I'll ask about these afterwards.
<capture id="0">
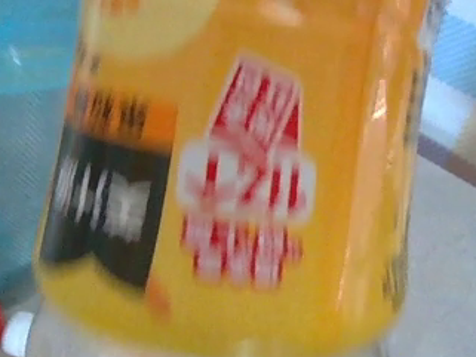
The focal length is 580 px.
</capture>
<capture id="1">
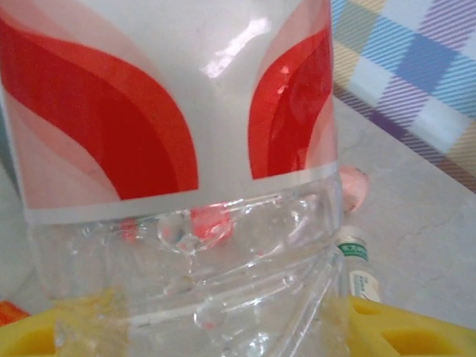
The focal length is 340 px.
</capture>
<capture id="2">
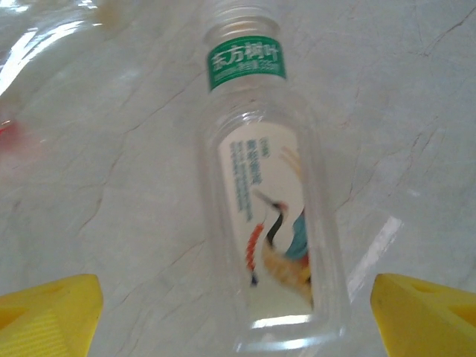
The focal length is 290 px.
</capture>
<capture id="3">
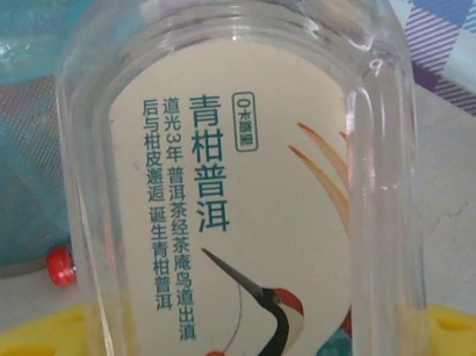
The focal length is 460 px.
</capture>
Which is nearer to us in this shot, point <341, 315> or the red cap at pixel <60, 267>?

Going with point <341, 315>.

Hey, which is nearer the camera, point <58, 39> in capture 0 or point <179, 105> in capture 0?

Closer: point <179, 105> in capture 0

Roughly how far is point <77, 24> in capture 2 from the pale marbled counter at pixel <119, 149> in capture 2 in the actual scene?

It comes to 8.9 centimetres.

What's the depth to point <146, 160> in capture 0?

7.1 centimetres, roughly.

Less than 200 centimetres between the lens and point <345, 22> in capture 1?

yes

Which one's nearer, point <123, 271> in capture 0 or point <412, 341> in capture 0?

Point <123, 271> in capture 0 is nearer the lens.

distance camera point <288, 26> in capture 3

6.3 centimetres or so.

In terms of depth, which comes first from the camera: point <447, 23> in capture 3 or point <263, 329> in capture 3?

Point <263, 329> in capture 3.

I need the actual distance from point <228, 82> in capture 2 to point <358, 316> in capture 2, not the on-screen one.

About 14.6 centimetres, straight-line.

